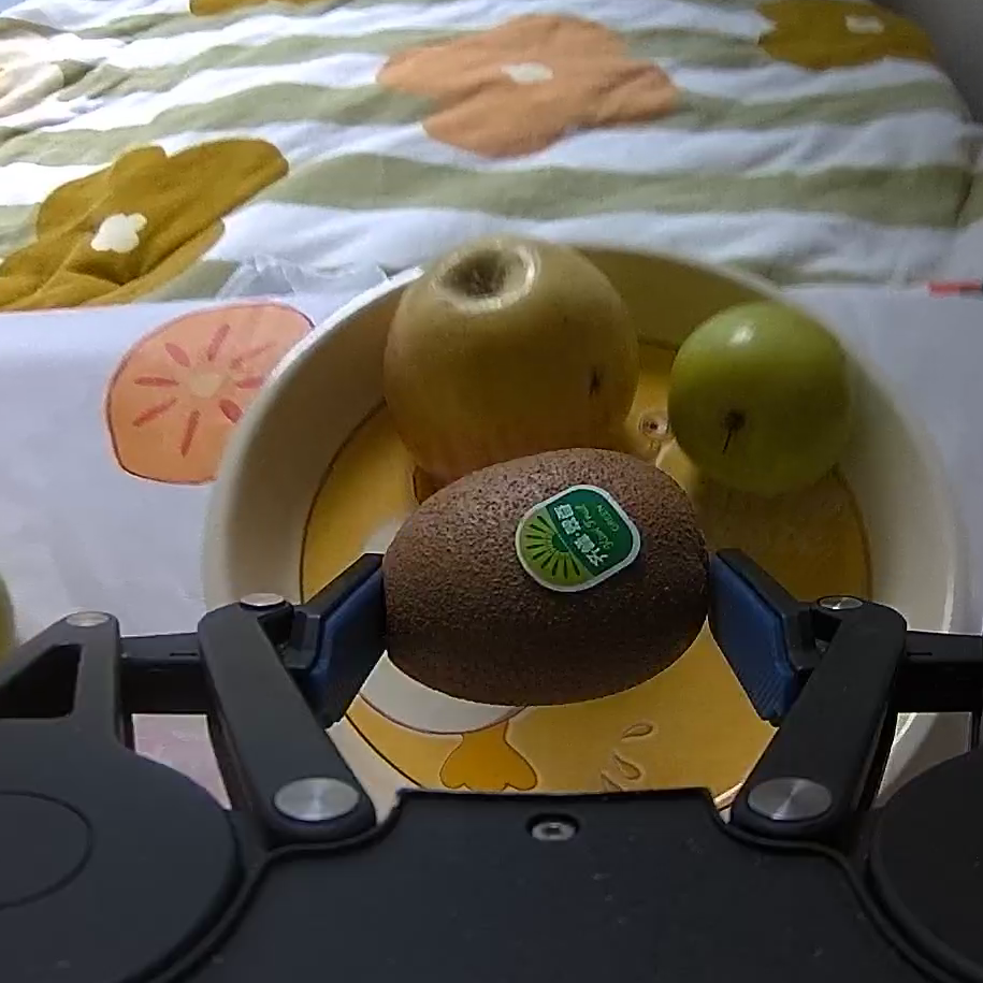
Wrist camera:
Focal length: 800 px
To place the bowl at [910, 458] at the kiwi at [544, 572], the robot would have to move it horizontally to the left in the image.
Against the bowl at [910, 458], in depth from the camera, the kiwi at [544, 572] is closer.
